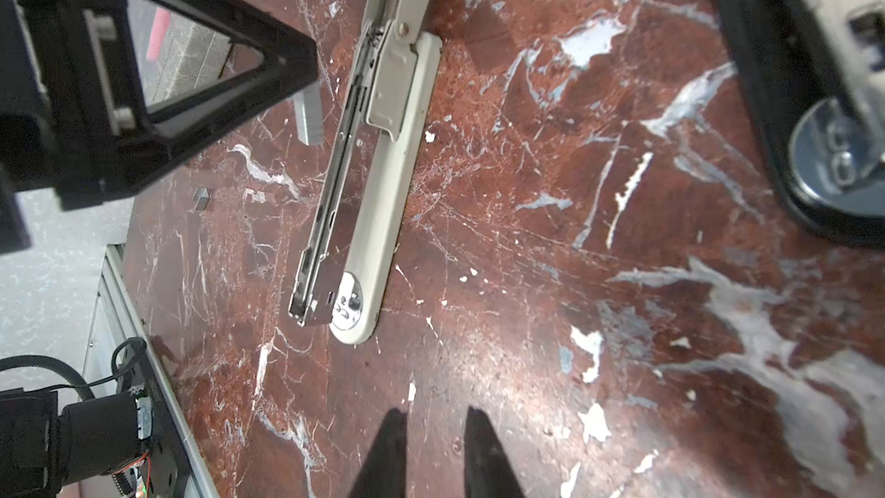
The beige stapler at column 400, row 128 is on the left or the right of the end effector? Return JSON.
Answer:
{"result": "left"}
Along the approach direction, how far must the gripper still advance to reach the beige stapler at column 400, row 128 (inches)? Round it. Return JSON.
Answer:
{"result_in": 5}
